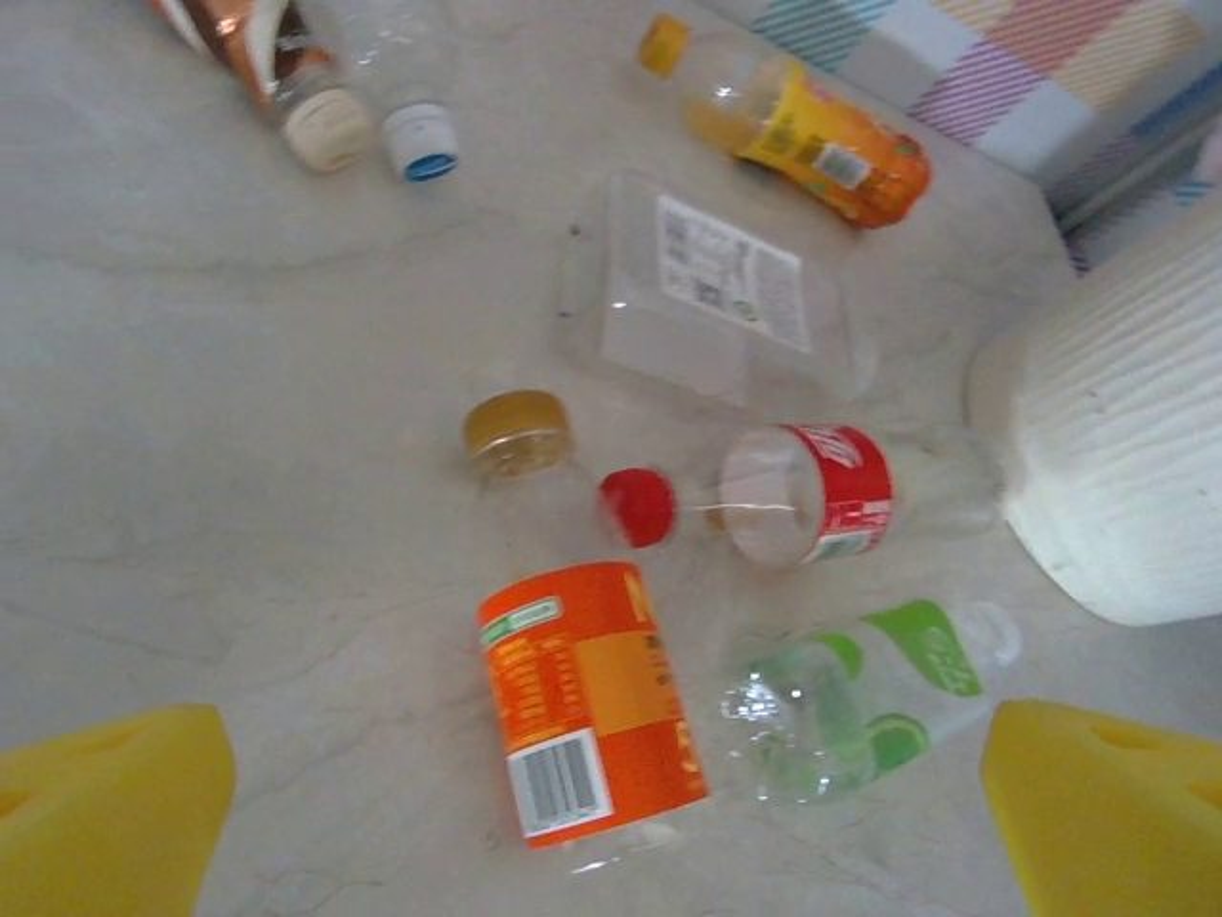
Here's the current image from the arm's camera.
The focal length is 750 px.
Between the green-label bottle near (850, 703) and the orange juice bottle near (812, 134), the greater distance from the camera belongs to the orange juice bottle.
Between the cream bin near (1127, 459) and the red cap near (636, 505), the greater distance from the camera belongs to the cream bin.
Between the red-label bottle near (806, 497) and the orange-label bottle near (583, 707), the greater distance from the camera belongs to the red-label bottle.
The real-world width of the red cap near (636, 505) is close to 1.0in.
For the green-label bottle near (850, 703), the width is 2.1in.
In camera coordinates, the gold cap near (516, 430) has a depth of 10.7in.
